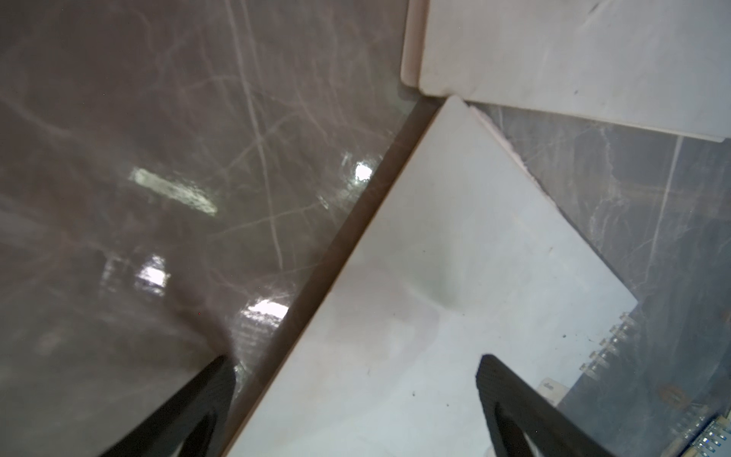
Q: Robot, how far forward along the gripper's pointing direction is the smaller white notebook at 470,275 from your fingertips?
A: About 3 centimeters
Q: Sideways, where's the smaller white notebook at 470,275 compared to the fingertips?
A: Right 5 centimeters
